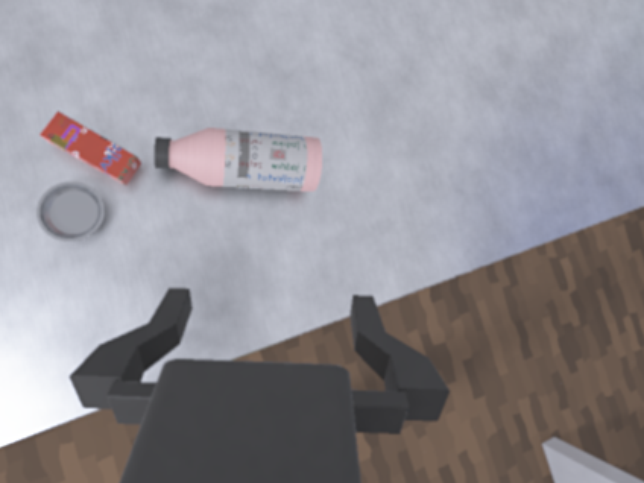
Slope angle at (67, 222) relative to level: 0°
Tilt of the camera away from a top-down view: 17°
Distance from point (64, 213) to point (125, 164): 7.4 centimetres
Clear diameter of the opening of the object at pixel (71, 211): 5.0 centimetres
